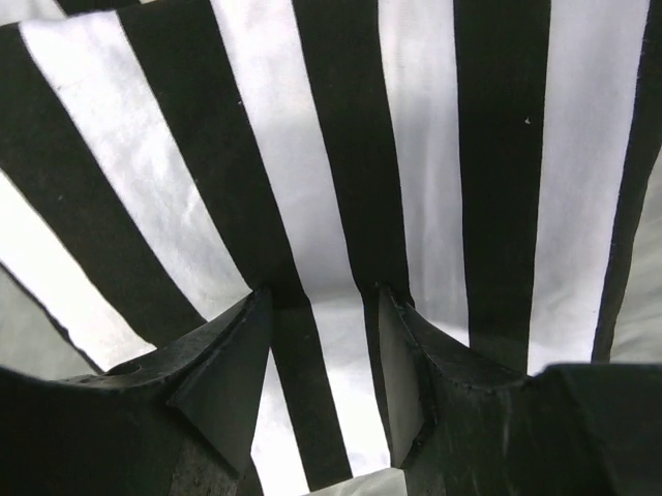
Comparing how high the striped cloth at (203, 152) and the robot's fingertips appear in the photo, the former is higher.
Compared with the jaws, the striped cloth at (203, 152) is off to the left.
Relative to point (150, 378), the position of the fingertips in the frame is higher.
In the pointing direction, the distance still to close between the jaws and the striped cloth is 2 centimeters.
